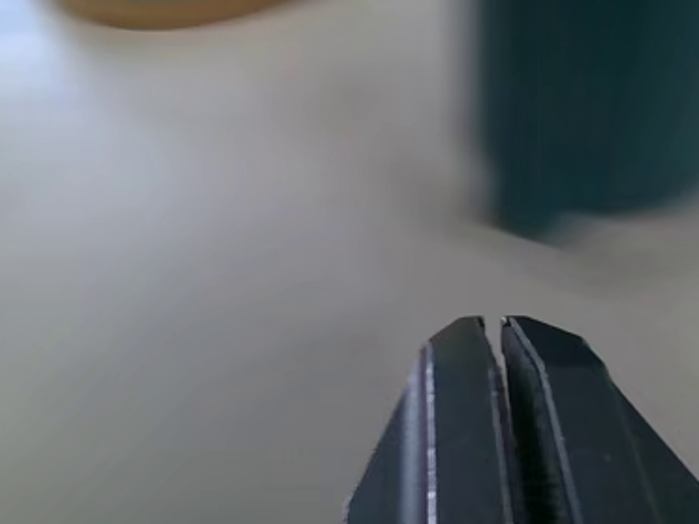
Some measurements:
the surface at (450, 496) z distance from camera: 62 millimetres
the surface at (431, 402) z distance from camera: 72 millimetres
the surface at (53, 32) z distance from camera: 283 millimetres
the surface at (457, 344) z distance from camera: 81 millimetres
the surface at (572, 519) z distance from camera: 59 millimetres
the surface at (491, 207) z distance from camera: 185 millimetres
